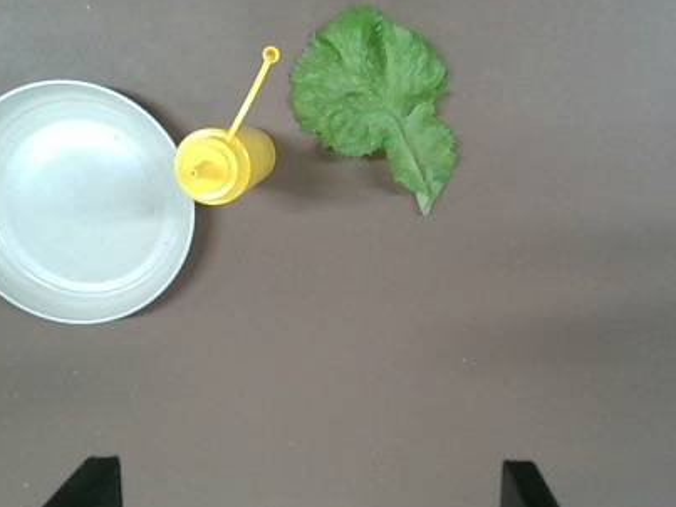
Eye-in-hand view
Which horizontal direction in the image must a gripper holding the yellow squeeze bottle at (218, 165) go to deliver it to the leaf, left or right?
Answer: Right
To close the gap between the yellow squeeze bottle at (218, 165) and the leaf by moving only the yellow squeeze bottle at (218, 165), which way should the arm slide it in the image, left or right?
Answer: Right
